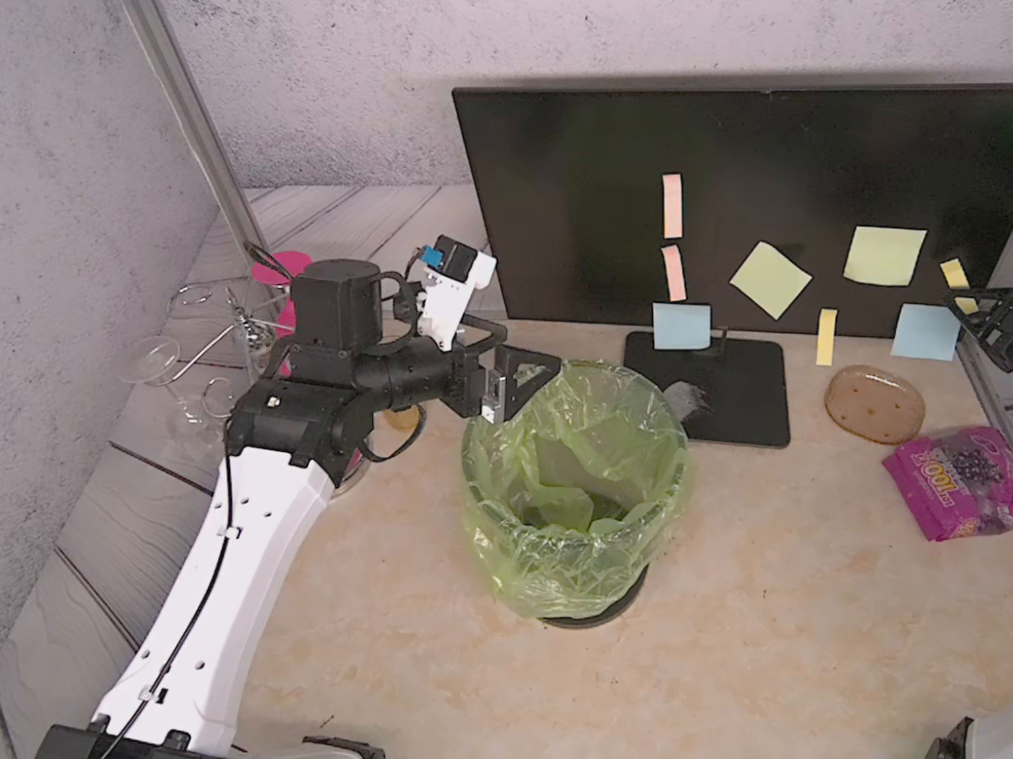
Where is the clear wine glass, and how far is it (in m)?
(156, 358), 0.803 m
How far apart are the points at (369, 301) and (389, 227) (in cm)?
62.9
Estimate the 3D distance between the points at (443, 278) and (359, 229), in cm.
61.7
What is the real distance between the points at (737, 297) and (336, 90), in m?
0.61
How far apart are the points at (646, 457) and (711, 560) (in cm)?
22.4
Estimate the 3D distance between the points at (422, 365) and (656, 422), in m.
0.29
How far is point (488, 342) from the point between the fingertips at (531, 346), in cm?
5.2
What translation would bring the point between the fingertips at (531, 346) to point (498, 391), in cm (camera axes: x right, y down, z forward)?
-2.0, 4.0, -9.5
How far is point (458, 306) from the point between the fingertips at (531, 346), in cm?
10.8
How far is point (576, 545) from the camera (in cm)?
66.6
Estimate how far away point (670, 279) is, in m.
0.89
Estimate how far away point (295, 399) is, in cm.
50.4
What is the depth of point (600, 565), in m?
0.67
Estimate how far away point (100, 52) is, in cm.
80.8
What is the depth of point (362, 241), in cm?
115.7
